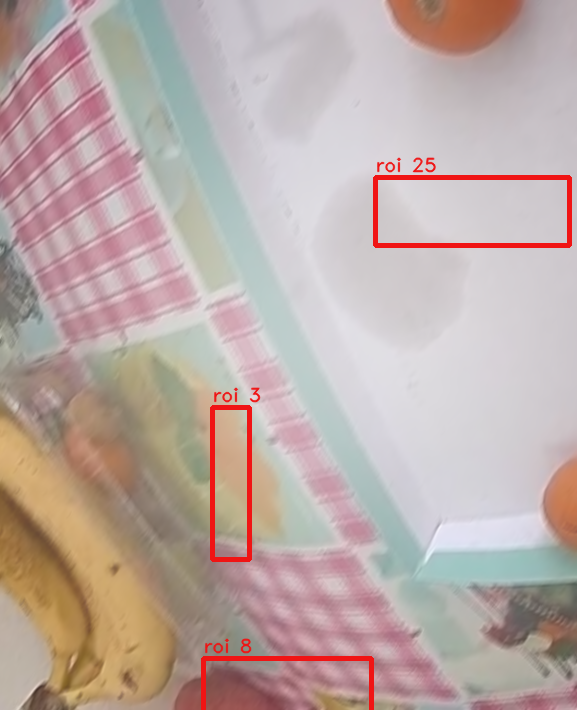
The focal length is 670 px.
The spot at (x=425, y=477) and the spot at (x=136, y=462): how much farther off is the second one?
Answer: 9.8 cm
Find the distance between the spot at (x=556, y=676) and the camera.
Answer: 28.4 cm
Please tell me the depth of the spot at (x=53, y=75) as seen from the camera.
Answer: 25.0 cm
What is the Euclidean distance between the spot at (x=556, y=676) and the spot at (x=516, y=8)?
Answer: 29.5 cm
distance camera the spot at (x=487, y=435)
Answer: 22.5 cm
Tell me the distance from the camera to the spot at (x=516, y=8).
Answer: 13.8 cm
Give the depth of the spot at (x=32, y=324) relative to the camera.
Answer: 35.9 cm
